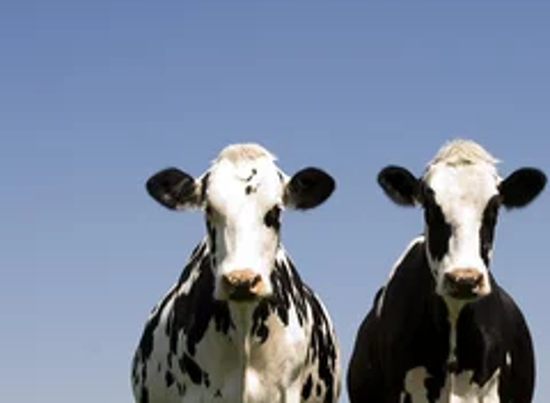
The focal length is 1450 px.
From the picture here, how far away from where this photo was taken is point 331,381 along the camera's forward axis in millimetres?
11823

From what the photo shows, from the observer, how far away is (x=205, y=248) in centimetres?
1231

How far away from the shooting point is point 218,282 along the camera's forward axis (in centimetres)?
1028

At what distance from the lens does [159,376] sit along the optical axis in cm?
1180

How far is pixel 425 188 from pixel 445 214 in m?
0.38

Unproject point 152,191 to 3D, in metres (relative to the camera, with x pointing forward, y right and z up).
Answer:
(11.20, -0.94, 0.08)

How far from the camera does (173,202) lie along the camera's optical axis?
36.7 feet

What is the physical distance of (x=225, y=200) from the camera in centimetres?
1064

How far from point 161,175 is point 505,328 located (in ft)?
9.53

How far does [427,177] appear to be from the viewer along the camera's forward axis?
1082cm

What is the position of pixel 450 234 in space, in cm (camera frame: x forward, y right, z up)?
(1041, 126, -24)

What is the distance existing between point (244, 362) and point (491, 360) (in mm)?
1835

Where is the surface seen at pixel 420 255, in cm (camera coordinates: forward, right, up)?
(1149, 115, -43)

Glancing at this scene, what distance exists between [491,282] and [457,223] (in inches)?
24.9

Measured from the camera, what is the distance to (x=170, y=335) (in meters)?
11.3

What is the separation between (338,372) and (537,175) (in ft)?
8.05

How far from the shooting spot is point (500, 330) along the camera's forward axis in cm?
1097
